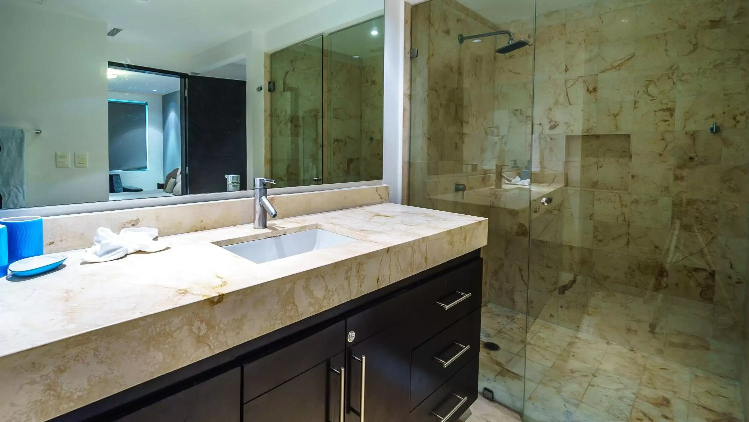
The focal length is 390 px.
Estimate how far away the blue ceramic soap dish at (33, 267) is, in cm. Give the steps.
Opposite edges: (7, 270), (66, 258)
True span ~ 13.0 cm
Span in pixels = sqrt((66 - 7)**2 + (270 - 258)**2) = 60 px
Distance = focal length * true span / span in pixels = 390 * 13.0 / 60 = 84.5 cm
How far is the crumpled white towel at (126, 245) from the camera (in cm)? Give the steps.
Opposite edges: (85, 252), (169, 242)
True span ~ 22.2 cm
Span in pixels = sqrt((169 - 85)**2 + (252 - 242)**2) = 85 px
Distance = focal length * true span / span in pixels = 390 * 22.2 / 85 = 101.9 cm
